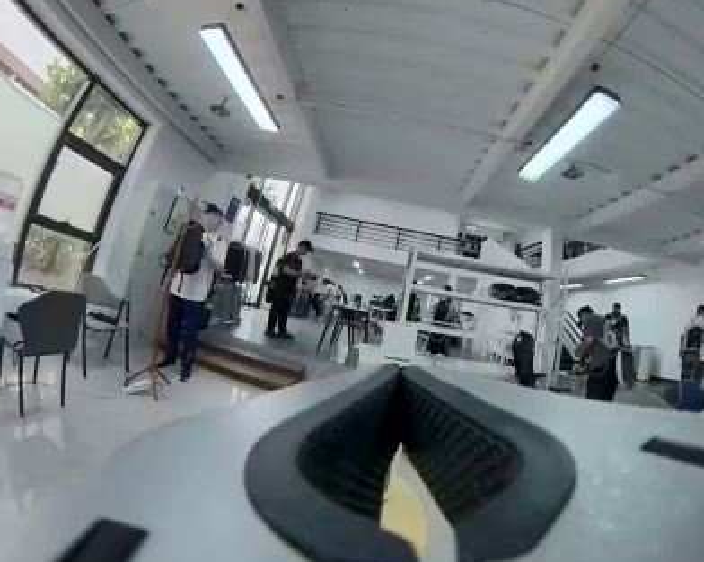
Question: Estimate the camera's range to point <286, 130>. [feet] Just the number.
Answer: 9.9

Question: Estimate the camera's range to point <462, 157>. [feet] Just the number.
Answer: 8.9

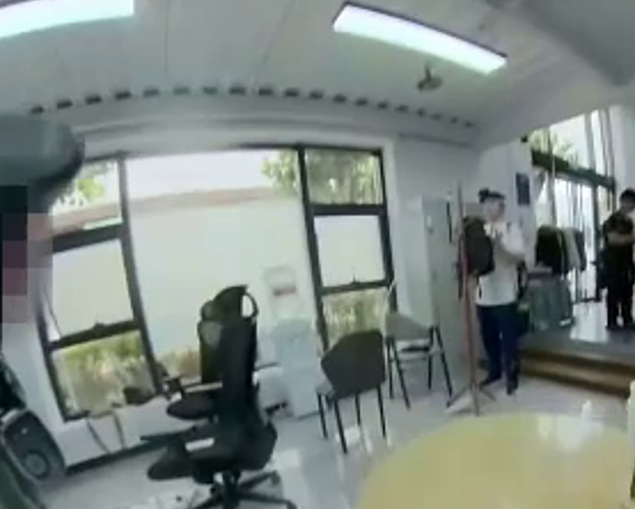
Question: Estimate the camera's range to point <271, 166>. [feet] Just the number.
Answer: 12.8

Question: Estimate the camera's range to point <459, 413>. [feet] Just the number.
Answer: 7.7

